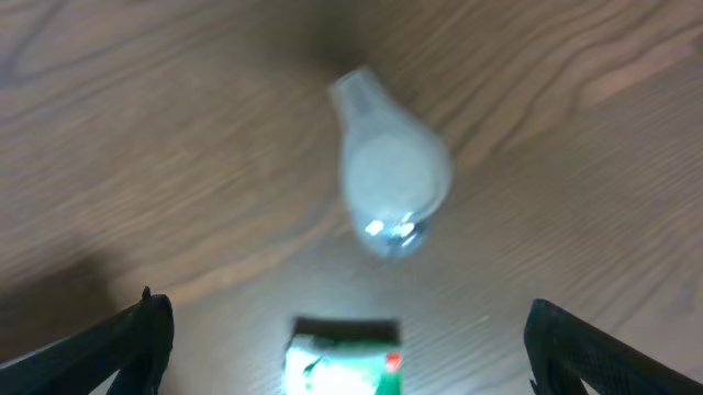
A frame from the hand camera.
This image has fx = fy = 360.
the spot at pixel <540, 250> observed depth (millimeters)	284
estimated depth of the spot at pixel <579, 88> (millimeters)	282
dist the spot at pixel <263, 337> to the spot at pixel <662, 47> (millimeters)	395
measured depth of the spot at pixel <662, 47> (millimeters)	280
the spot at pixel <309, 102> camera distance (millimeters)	290
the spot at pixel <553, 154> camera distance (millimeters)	283
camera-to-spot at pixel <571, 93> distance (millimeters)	283
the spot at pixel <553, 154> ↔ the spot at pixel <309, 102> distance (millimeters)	200
